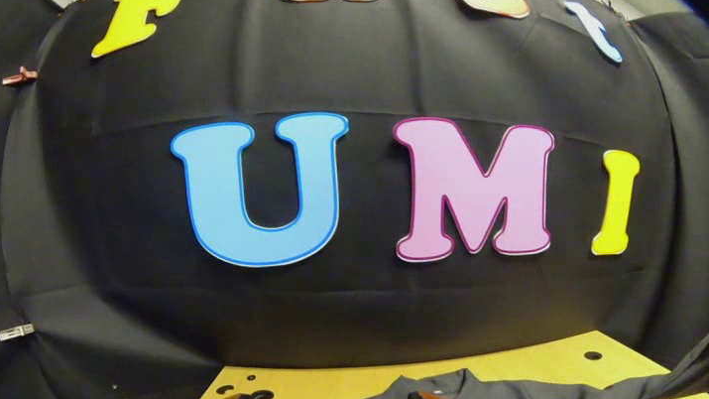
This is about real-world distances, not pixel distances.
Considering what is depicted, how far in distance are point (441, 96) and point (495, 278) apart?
42.3 cm

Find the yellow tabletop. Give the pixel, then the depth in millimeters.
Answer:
[308,394], 529 millimeters

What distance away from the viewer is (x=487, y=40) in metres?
0.575

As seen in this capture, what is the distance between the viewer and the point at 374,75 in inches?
22.25

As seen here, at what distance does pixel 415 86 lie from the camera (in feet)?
1.873

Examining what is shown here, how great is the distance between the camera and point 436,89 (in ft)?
1.880

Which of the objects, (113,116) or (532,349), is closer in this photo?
(113,116)

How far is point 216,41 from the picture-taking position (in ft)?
1.739

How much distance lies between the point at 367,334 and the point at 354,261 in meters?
0.195

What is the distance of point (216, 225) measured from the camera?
541 millimetres

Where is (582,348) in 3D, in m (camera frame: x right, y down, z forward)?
(0.617, 0.395, 0.584)

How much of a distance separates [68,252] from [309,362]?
64.5 centimetres

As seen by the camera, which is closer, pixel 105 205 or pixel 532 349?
pixel 105 205

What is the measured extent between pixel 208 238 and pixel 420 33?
629mm

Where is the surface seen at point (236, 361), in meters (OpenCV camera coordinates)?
(-0.275, 0.421, 0.610)

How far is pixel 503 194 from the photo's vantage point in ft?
1.896

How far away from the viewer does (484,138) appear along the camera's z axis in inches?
22.72
